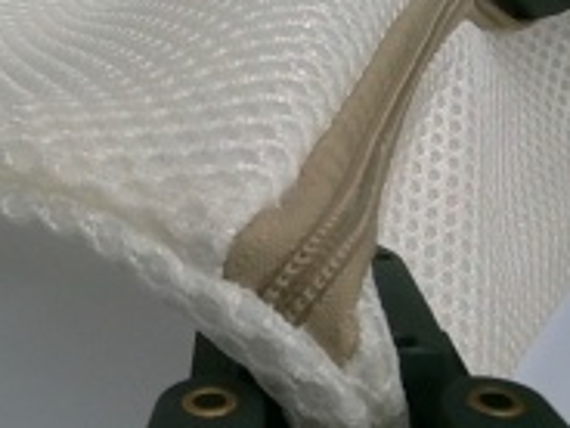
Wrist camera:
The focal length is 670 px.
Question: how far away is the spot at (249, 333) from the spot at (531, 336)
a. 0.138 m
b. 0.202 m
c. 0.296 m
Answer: a

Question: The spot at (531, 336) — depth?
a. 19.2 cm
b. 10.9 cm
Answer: a

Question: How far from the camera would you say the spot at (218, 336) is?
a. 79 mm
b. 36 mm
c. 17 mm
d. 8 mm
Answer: a

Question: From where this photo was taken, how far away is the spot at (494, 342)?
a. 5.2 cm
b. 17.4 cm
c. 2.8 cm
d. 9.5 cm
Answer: b

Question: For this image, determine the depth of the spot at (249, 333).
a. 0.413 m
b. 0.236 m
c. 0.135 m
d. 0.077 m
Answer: d

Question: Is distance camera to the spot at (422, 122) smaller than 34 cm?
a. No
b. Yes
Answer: b

